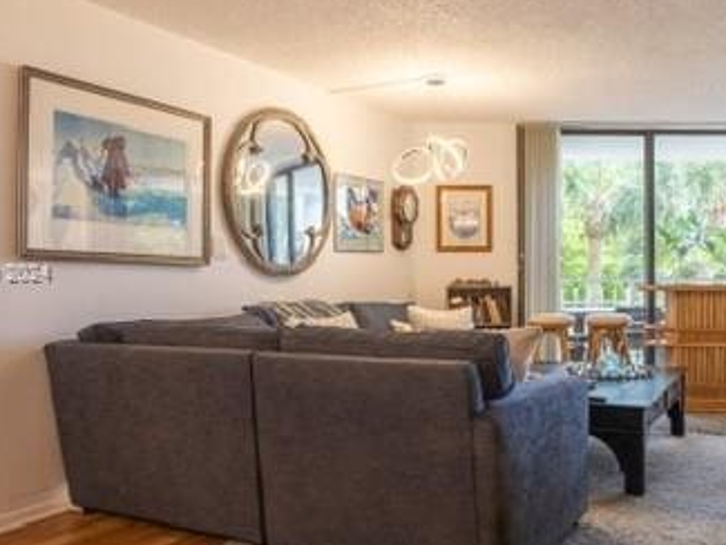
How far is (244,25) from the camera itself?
13.7 ft

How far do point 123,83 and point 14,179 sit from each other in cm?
83

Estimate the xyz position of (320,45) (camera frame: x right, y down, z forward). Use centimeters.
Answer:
(-23, -131, 450)

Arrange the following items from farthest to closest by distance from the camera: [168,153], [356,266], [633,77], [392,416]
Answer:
[356,266]
[633,77]
[168,153]
[392,416]

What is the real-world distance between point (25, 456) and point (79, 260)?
91cm

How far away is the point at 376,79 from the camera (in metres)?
5.27

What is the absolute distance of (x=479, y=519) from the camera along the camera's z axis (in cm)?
244

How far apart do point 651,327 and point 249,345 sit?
4263mm

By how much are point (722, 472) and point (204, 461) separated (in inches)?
102

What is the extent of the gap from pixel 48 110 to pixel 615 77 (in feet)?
11.5

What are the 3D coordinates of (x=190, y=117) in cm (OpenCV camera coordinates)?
(-94, -87, 443)

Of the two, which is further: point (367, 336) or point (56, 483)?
point (56, 483)

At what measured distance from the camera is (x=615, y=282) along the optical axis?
6.92 metres

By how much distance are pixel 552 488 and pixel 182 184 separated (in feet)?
8.72

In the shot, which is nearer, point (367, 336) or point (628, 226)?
point (367, 336)

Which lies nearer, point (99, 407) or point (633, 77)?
point (99, 407)

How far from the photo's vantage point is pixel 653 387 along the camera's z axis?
12.6 ft

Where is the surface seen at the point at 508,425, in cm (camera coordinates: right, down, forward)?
(47, 49, 241)

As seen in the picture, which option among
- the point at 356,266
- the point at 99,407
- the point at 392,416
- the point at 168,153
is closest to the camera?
the point at 392,416

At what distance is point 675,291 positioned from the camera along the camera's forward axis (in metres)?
5.56

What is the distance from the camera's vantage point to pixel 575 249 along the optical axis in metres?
7.00

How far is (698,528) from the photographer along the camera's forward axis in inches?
118

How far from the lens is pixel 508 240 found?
6.87m
